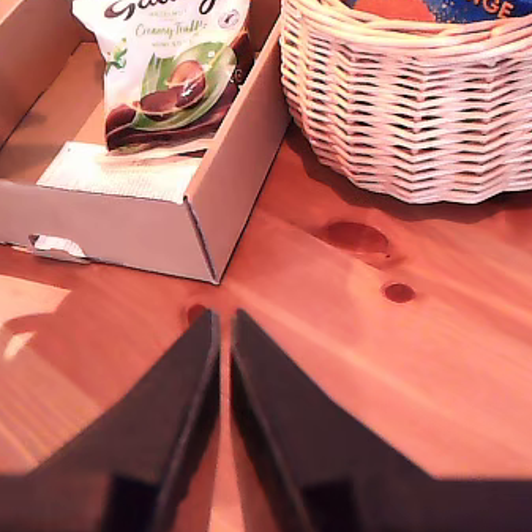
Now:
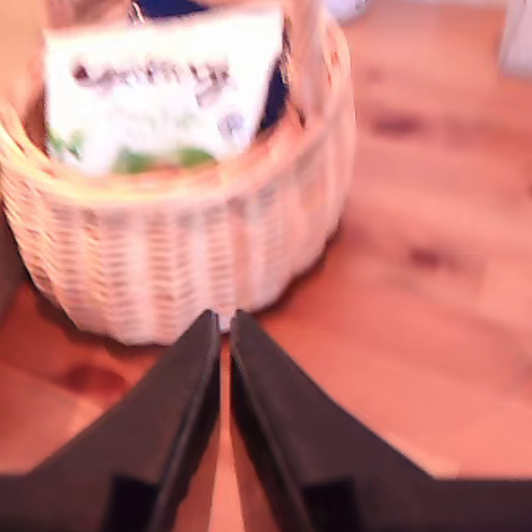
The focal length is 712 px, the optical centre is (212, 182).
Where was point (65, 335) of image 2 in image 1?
[325, 191]
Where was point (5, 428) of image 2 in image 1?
[270, 270]
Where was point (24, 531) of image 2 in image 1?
on the gripper
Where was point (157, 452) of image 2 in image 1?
on the gripper
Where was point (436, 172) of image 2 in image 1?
out of view
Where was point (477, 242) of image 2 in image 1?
out of view
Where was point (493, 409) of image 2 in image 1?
out of view
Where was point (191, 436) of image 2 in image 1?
on the gripper
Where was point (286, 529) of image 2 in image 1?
on the gripper
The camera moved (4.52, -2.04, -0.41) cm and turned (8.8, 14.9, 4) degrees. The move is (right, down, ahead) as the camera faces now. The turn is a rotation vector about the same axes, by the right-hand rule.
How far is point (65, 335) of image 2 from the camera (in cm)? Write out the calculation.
Match in image 1: (325, 191)
Lens distortion: small
Corrected for the turn = (325, 191) rotated by (-8.8, -14.9, -4) degrees = (143, 300)
Parallax in x = 143 − 65 = 78 px
Pixels from centre = 143 − 212 = -69 px
Depth = (focal length × move right − pixels from centre × move ahead) / parallax = (712 × 4.52 − (-69) × (-0.41)) / 78 = (3218.24 − 28.29) / 78 = 3189.95 / 78 = 40.9 cm
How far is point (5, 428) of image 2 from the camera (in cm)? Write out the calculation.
Match in image 1: (270, 270)
Lens distortion: small
Corrected for the turn = (270, 270) rotated by (-8.8, -14.9, -4) degrees = (92, 389)
Parallax in x = 92 − 5 = 87 px
Pixels from centre = 92 − 212 = -120 px
Depth = (focal length × move right − pixels from centre × move ahead) / parallax = (712 × 4.52 − (-120) × (-0.41)) / 87 = (3218.24 − 49.2) / 87 = 3169.04 / 87 = 36.4 cm
